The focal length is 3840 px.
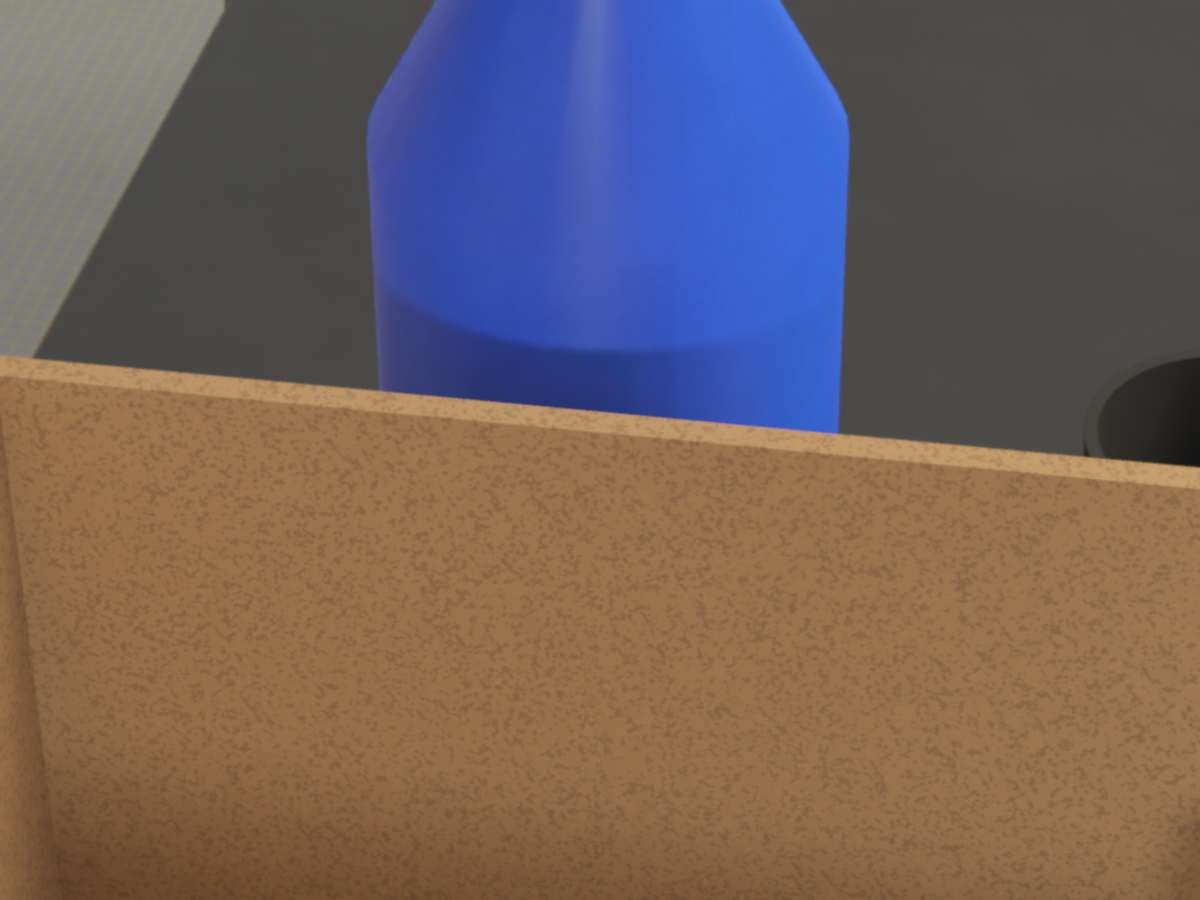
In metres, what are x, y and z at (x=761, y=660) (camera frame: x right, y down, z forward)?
(0.028, 0.037, 0.674)

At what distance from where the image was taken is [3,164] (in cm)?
284.4

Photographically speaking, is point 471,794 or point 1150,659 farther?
point 471,794

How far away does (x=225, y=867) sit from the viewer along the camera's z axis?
2.385 ft

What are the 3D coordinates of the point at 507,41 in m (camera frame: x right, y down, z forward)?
(-0.016, -0.071, 0.665)

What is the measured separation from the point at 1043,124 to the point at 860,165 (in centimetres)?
5.9

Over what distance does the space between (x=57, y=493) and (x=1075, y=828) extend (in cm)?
19.0

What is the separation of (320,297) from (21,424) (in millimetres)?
396

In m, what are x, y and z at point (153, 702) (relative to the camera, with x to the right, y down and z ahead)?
(-0.082, 0.046, 0.704)

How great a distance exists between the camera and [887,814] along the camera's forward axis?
691 mm

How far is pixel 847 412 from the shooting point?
101.9 cm

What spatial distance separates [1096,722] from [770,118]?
12.0 centimetres

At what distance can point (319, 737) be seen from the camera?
70.3 cm

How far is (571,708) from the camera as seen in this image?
0.69 metres

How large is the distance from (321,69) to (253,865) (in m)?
0.47

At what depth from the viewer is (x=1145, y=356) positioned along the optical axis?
1.04m

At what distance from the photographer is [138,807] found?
0.72m

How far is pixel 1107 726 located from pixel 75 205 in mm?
2193

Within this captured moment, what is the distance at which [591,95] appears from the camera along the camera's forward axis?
661 millimetres
